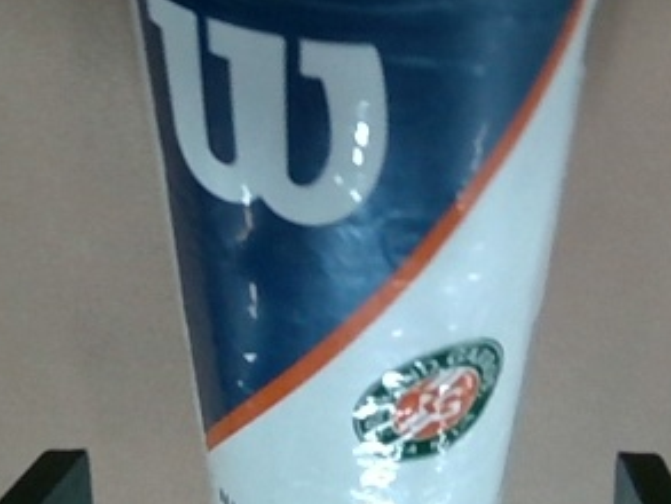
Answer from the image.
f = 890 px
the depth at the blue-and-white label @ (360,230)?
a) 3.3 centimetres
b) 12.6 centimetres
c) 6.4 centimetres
b
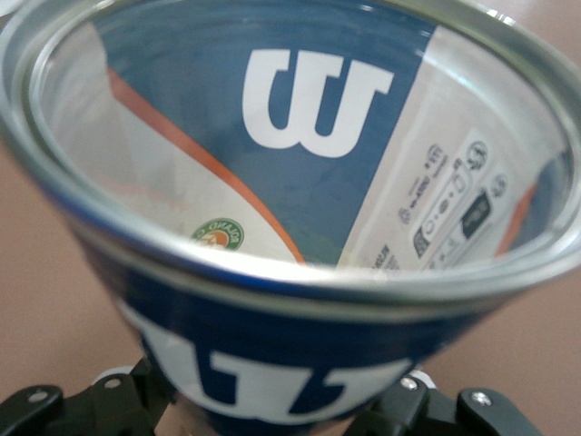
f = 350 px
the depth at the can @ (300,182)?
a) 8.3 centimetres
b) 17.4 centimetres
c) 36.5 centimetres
b
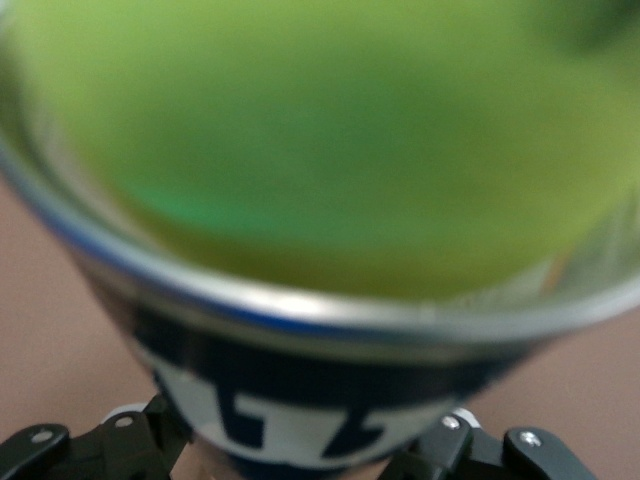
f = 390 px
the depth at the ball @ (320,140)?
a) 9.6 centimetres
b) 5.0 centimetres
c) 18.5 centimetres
c
